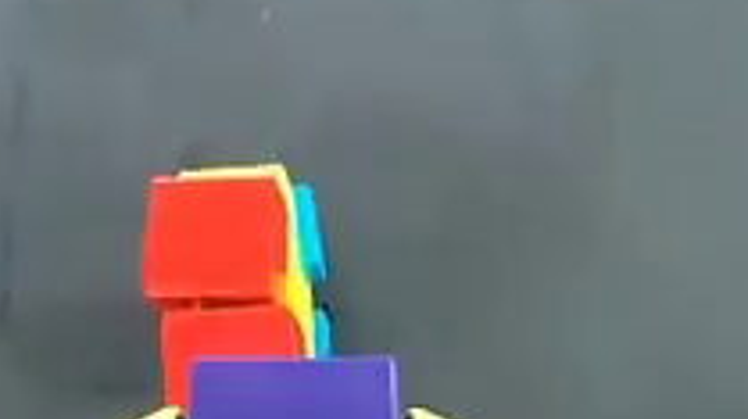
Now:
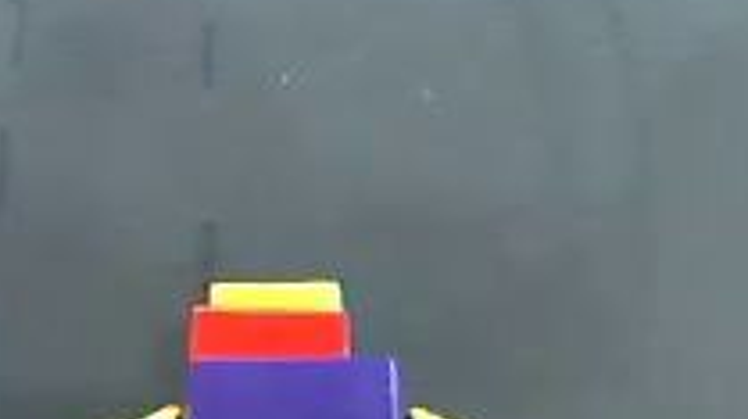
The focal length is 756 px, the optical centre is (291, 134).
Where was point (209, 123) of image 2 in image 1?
[197, 62]
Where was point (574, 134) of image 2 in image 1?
[535, 53]
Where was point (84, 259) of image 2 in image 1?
[90, 190]
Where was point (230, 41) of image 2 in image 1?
out of view
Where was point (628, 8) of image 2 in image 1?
out of view
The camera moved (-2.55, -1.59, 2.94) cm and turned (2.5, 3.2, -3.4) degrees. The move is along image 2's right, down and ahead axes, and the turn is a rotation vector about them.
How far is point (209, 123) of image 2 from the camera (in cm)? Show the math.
Same point in image 1: (197, 62)
Lens distortion: small
With the camera's turn undone = (197, 62) rotated by (-2.5, -3.2, 3.4) degrees = (158, 88)
Shift in x = 158 − 209 = -51 px
Pixels from centre = 158 − 291 = -133 px
Depth = (focal length × move right − pixels from centre × move ahead) / shift = (756 × (-2.55) − (-133) × 2.94) / (-51) = (-1927.8 − (-391.02)) / (-51) = -1536.78 / (-51) = 30.1 cm
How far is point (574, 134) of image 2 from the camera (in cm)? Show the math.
Same point in image 1: (535, 53)
Lens distortion: too large to triangulate
Depth by eye ≈ 29.1 cm
